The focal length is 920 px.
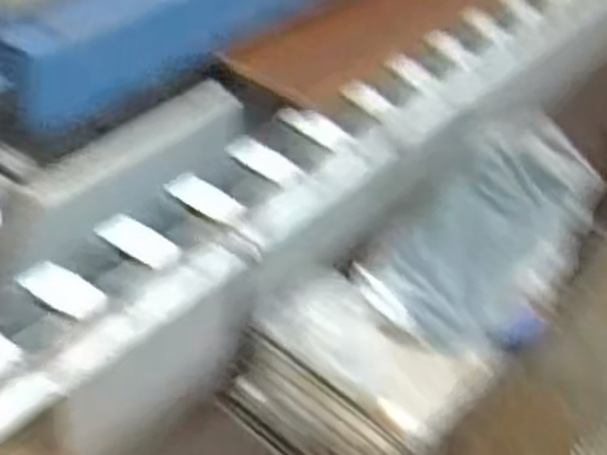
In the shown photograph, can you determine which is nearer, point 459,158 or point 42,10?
point 42,10

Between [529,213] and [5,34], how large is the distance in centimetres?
37.0

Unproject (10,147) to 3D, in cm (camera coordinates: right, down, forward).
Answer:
(-16.6, -4.5, 51.9)

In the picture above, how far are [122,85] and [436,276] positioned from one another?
0.24 metres

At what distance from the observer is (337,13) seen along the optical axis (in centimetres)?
68.2

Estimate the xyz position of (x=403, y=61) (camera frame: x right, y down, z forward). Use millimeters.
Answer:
(69, -115, 634)

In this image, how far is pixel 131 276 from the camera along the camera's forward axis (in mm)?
468

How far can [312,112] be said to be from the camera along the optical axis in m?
0.56

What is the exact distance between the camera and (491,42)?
70.7cm

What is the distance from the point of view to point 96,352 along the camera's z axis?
0.46 m

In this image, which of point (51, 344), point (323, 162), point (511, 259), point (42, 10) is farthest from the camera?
point (511, 259)

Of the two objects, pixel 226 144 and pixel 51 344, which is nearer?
pixel 51 344

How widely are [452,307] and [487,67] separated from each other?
199mm

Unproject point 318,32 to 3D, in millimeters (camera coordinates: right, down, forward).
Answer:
(11, -140, 656)

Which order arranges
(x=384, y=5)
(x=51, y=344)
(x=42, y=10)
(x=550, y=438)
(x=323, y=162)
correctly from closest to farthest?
(x=51, y=344) → (x=42, y=10) → (x=323, y=162) → (x=384, y=5) → (x=550, y=438)

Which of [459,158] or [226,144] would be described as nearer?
[226,144]

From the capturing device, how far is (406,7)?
694 millimetres

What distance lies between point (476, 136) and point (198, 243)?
0.889ft

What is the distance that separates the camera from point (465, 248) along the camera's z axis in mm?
638

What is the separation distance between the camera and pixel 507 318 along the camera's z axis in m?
0.61

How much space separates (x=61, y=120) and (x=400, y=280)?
24.8 centimetres

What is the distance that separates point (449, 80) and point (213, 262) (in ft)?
0.84

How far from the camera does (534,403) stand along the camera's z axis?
1577 millimetres
